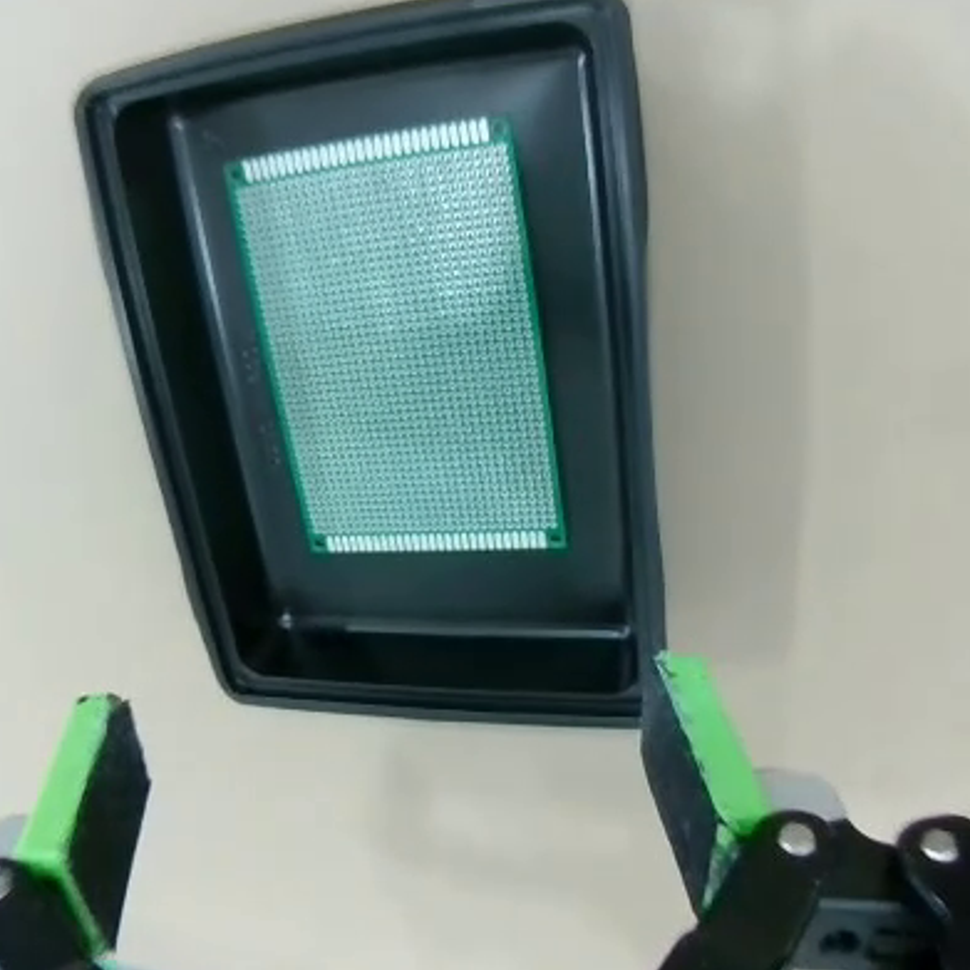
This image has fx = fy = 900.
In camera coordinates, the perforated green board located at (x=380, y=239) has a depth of 23.0cm.
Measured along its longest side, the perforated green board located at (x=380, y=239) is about 11.8cm.
